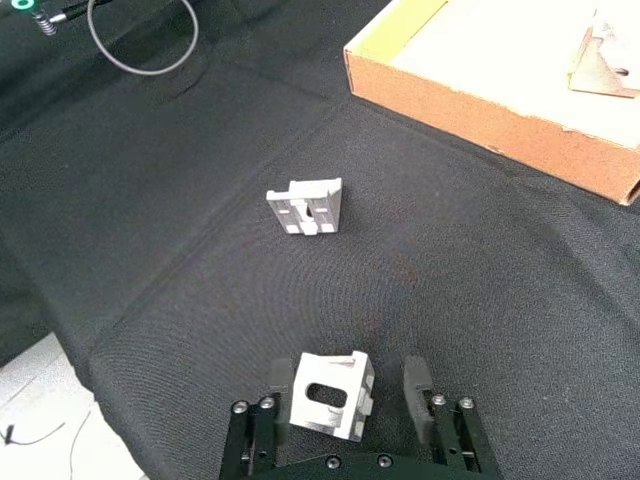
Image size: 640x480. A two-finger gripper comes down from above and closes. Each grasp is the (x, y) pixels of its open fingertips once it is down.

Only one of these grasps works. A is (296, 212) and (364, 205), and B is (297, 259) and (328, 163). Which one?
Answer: B

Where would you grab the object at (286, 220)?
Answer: [[251, 213], [374, 211]]

